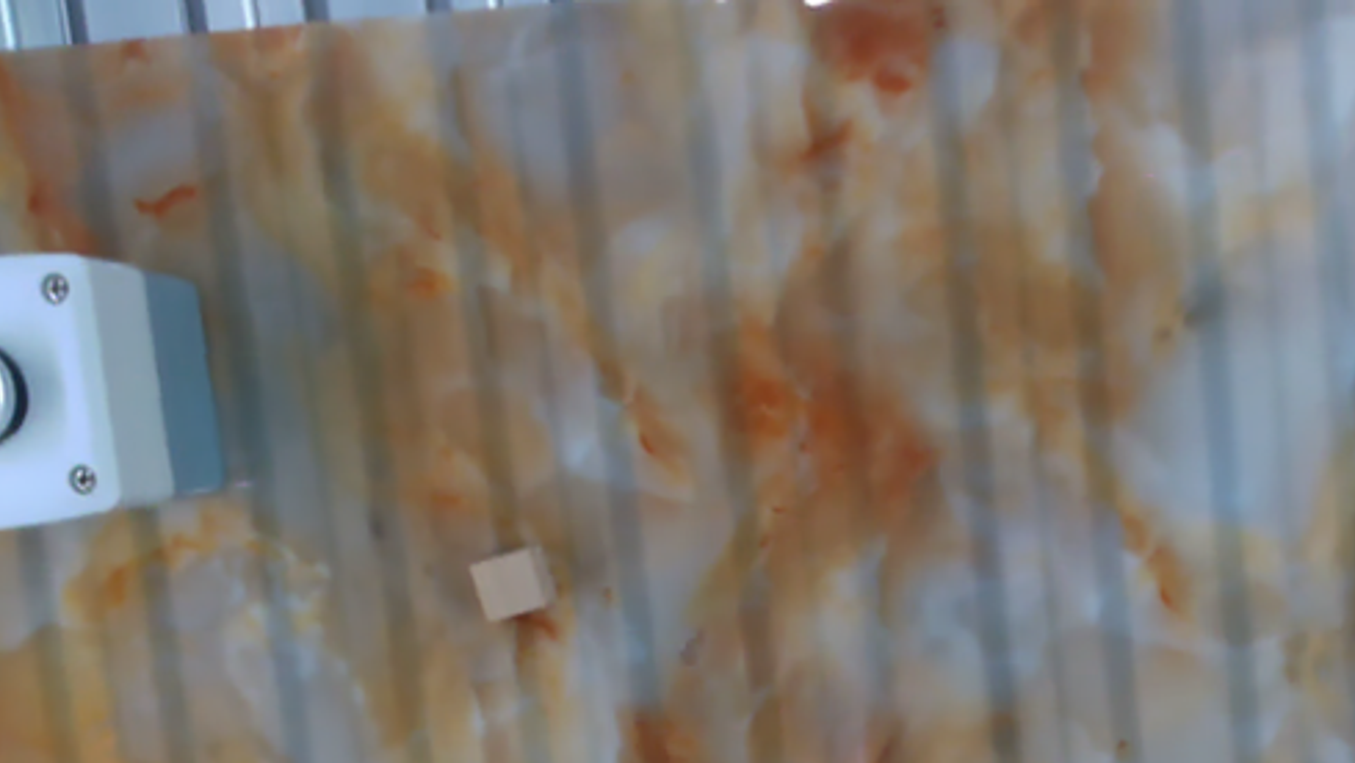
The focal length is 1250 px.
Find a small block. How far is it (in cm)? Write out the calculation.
Location: (515, 584)
Opposite edges: (478, 595), (550, 573)
Apparent size = √((550 − 478)² + (595 − 573)²) = 75 px
Real size ≈ 2.4 cm
Distance from the camera = focal length × real size / apparent size = 1250 × 2.4 / 75 = 40.0 cm
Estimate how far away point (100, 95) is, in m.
0.412
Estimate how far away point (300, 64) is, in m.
0.410
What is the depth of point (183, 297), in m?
0.406
